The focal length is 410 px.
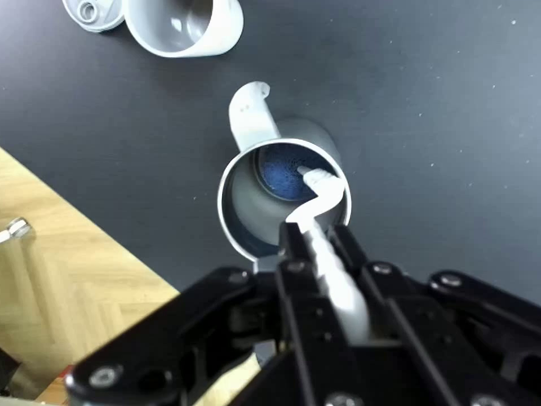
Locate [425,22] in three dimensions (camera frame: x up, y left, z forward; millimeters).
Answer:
(182, -156, 431)

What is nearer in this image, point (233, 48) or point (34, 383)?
point (233, 48)

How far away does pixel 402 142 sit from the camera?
0.468 meters

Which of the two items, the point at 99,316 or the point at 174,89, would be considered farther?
the point at 99,316

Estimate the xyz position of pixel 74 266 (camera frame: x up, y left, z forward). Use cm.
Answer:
(-23.8, 73.5, 150.2)

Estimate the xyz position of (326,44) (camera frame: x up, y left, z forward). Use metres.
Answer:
(0.171, -0.060, 0.451)

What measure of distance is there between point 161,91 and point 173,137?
0.057 m

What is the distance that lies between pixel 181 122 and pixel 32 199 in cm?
121.6

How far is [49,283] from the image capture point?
1546 millimetres

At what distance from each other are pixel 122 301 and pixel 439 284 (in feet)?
5.108

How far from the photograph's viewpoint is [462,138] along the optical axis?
45.7cm

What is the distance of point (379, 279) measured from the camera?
125 millimetres

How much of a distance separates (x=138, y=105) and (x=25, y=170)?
1.160m

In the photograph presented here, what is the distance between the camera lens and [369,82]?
456mm

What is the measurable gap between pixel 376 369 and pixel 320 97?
40.9 cm

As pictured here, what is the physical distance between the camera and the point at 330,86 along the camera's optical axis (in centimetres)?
46.3

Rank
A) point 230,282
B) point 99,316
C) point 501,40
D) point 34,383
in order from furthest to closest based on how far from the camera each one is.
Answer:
point 34,383
point 99,316
point 501,40
point 230,282

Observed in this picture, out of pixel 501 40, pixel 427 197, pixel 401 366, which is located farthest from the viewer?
pixel 427 197

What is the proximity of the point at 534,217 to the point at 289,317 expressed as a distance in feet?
1.531

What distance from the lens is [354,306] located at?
120 millimetres

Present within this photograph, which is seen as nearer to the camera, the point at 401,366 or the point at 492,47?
the point at 401,366

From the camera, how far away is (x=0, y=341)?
168.1cm

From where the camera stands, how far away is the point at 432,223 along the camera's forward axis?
49.0cm
